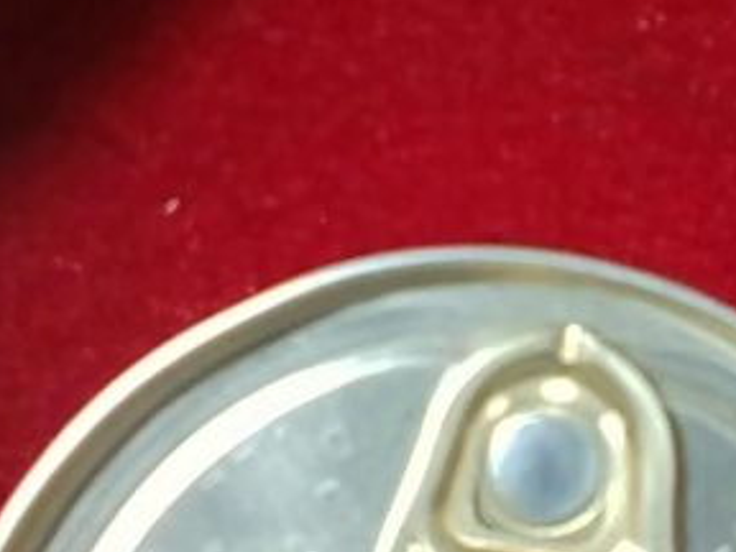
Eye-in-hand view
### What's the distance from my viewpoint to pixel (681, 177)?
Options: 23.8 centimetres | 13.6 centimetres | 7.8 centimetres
13.6 centimetres

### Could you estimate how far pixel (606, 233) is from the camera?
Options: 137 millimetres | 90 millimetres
137 millimetres

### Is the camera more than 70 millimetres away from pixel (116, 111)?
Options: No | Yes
Yes

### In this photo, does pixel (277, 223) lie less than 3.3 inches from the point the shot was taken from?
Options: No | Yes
No

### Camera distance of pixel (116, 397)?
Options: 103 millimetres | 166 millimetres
103 millimetres

